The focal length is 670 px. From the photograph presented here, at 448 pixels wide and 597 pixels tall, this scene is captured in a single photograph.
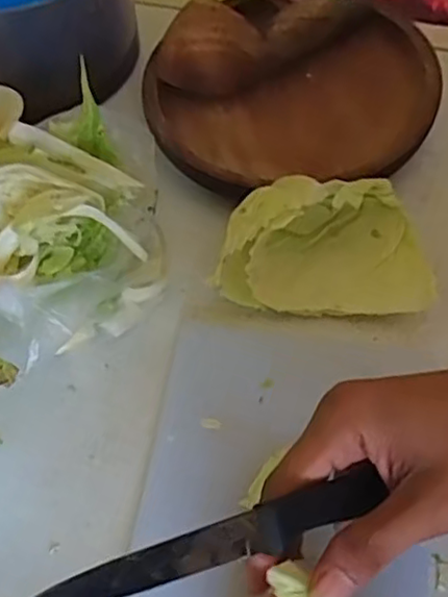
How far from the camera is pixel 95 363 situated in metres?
0.397

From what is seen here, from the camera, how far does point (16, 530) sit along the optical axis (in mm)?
339

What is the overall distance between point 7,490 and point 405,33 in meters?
0.395

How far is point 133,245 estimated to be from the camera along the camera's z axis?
0.390m

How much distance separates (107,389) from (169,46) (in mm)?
225

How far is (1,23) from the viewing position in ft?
1.579

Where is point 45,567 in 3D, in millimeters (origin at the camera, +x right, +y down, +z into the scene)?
(-93, 139, 326)

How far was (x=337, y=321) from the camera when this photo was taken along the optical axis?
40.7cm

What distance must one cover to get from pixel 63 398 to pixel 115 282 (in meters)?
0.074

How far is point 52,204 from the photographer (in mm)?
359

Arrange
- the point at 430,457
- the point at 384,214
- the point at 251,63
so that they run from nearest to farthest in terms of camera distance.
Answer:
the point at 430,457
the point at 384,214
the point at 251,63

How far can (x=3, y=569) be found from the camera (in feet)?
1.066

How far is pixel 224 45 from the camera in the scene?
47.0 centimetres

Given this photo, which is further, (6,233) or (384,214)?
(384,214)

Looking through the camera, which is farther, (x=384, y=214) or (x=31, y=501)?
(x=384, y=214)

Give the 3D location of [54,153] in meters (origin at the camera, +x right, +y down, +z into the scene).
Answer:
(-0.100, -0.082, 0.412)

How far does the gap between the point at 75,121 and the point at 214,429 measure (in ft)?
0.672

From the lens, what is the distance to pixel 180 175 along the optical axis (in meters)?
0.466

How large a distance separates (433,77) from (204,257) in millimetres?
191

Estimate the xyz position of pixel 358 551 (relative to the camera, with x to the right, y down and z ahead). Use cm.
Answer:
(5.2, 9.7, 24.8)

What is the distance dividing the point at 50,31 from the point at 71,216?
0.179 metres

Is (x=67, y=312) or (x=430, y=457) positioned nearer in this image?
(x=430, y=457)

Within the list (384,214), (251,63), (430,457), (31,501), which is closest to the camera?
(430,457)
